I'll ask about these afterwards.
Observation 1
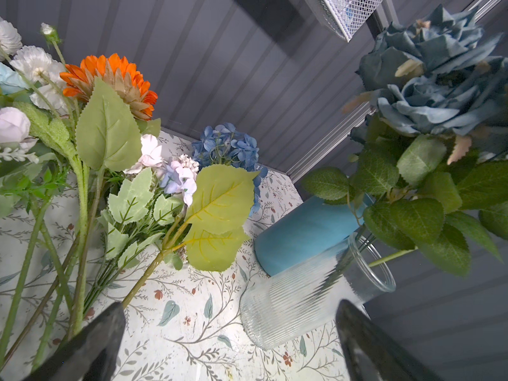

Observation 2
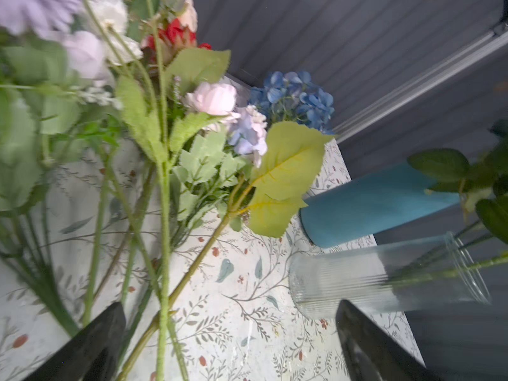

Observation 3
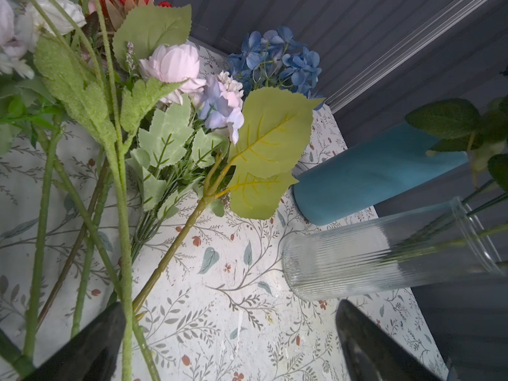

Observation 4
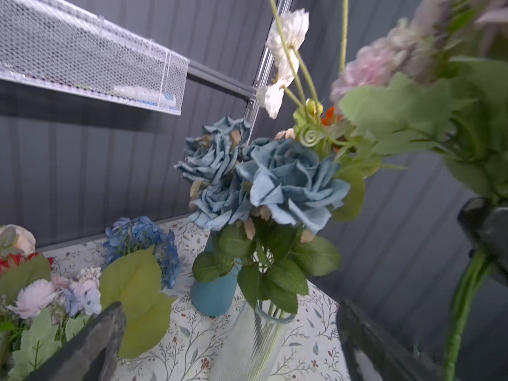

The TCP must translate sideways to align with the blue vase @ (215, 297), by 2.6 centimetres left.
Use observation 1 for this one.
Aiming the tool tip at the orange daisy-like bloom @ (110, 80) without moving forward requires 14.2 centimetres left and 8.4 centimetres up.
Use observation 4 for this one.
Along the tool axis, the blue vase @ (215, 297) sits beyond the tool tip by 24.3 centimetres.
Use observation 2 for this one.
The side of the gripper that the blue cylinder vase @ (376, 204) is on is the right.
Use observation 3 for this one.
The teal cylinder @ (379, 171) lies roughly 28.9 centimetres from the fingertips.
